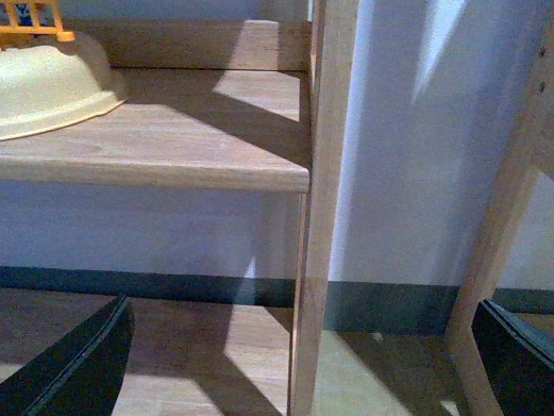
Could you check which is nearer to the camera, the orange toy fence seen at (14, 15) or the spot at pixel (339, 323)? The orange toy fence seen at (14, 15)
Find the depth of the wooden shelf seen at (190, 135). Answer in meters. 0.326 m
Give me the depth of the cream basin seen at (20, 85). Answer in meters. 0.300 m
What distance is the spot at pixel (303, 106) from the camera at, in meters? 0.399 m
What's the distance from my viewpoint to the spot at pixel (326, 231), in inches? 11.2 in
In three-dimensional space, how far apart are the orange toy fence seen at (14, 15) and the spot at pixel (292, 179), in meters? 0.263 m
